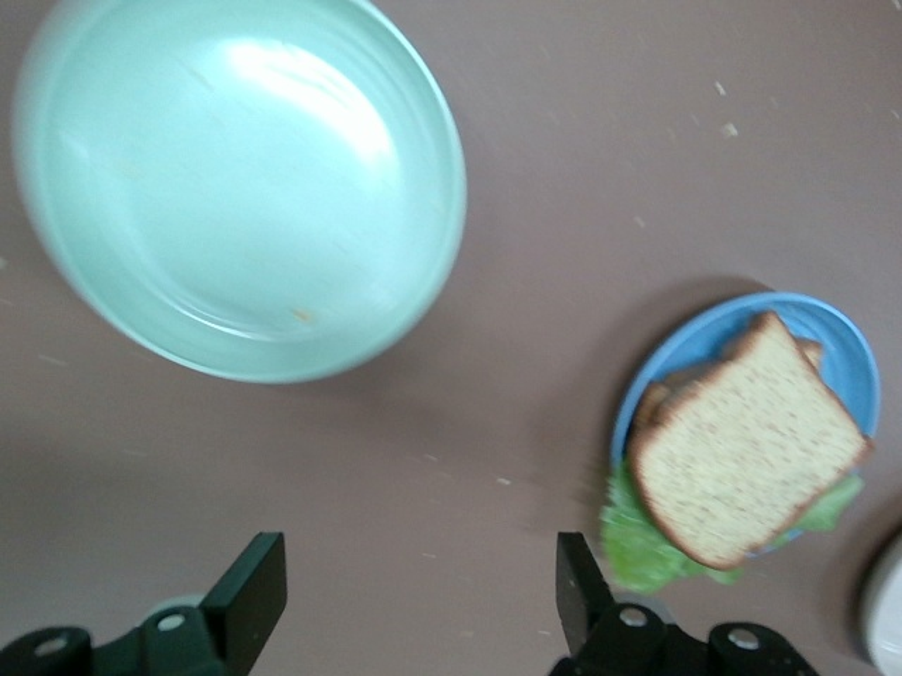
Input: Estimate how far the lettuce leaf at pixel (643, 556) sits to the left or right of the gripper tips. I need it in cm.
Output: 13.1cm right
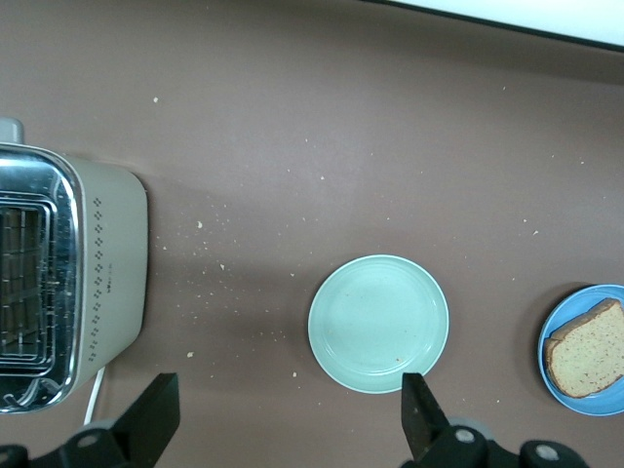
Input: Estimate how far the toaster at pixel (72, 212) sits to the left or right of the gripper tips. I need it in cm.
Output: 20.7cm left
